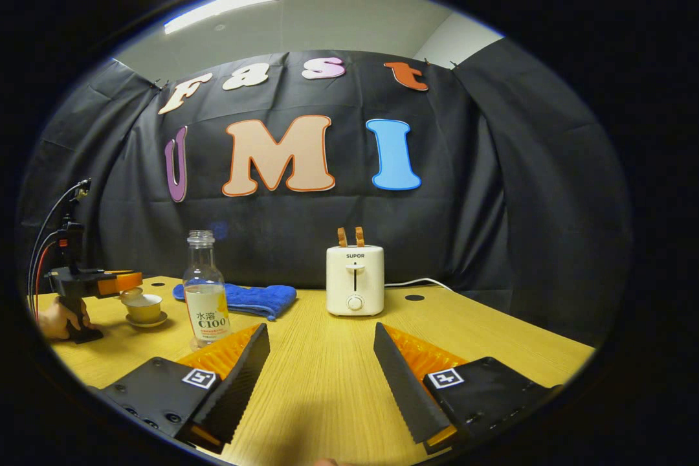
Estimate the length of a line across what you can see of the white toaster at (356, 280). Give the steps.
Real span ≈ 12.1 cm
Edge pixels: (326, 280), (384, 280)
Span in the image = 384 − 326 = 58 px
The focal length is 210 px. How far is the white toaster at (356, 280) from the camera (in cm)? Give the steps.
Depth = focal length × real span ÷ span in the image = 210 × 12.1 ÷ 58 = 43.8 cm
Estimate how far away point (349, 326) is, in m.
0.367
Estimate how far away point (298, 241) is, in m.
0.647
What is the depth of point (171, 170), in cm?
63.1
